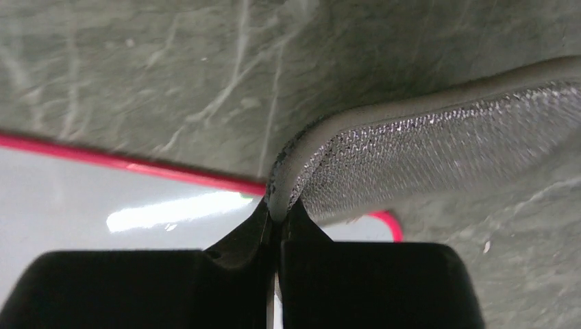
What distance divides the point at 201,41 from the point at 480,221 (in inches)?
7.57

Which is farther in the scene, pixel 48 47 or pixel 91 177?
pixel 91 177

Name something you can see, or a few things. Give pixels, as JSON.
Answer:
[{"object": "grey mesh cloth", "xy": [438, 144]}]

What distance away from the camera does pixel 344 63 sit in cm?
14.9

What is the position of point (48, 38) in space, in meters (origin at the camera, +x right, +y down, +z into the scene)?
(-0.115, -0.058, 0.137)

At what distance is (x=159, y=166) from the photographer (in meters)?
0.160

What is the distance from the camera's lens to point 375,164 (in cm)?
13.1

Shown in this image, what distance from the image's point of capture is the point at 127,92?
147 mm

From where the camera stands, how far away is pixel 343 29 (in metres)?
0.144

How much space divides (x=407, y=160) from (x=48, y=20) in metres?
0.175

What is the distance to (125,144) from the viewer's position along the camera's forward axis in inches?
6.11

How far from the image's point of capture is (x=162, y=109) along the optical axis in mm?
151

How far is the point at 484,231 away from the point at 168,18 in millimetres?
218

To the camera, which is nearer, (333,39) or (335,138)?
(335,138)

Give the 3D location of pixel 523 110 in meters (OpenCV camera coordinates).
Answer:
(0.100, -0.023, 0.129)

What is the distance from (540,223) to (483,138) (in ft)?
0.340

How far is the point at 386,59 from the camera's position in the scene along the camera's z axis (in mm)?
150

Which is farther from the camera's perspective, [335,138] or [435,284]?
[335,138]
